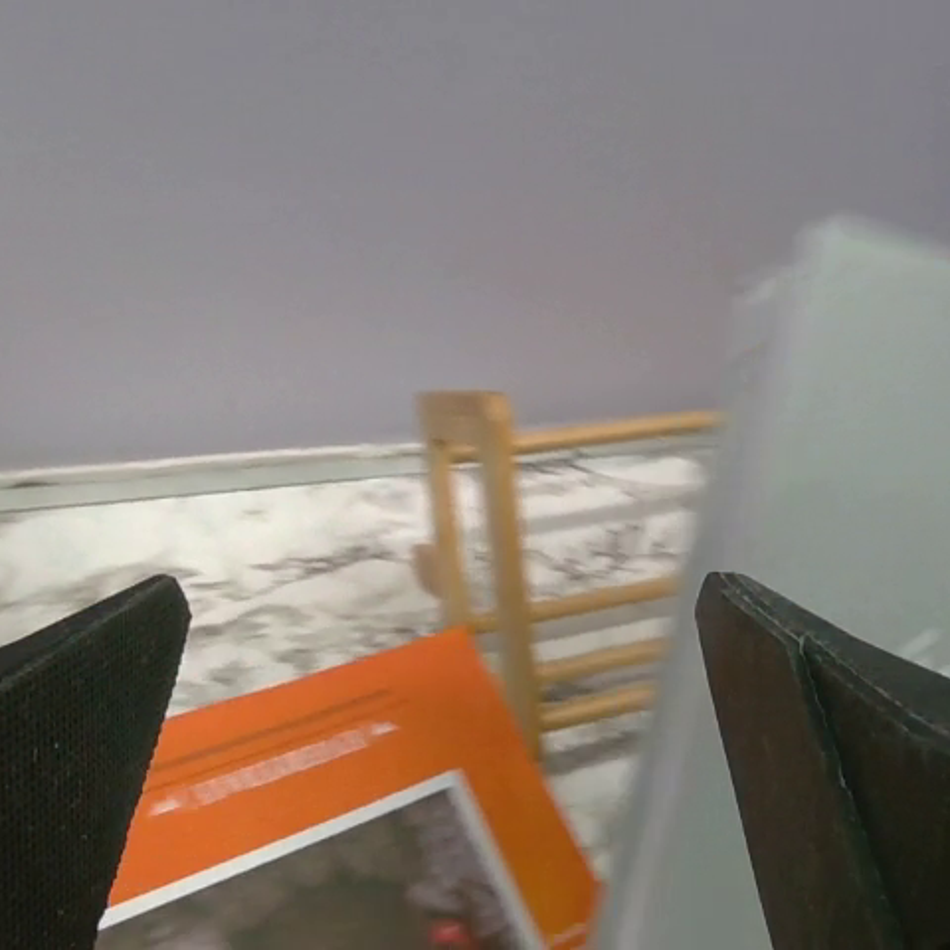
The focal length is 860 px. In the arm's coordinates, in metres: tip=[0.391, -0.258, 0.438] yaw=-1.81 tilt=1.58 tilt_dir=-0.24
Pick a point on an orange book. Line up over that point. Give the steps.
Orange book: pixel (349, 820)
Going straight down, the gripper lands at: (374, 869)
Error right in the image ≈ -0.009 m
Error up in the image ≈ 0.015 m
Image right, in the arm's axes = (cos(yaw), sin(yaw)) = (cos(-1.81), sin(-1.81)) = (-0.237, -0.972)
Image up, in the arm's axes = (-sin(yaw), cos(yaw)) = (0.972, -0.237)
Move = error right * image right + error up * image up = -0.009 * (-0.237, -0.972) + 0.015 * (0.972, -0.237) = (0.017, 0.005) m
New position = tip + move = (0.391, -0.258) + (0.017, 0.005) = (0.408, -0.253) m
Distance to move = sqrt(0.017^2 + 0.005^2) = 0.018 m
Lined up before the move (within 0.02 m)? 0.018 < 0.02, so yes
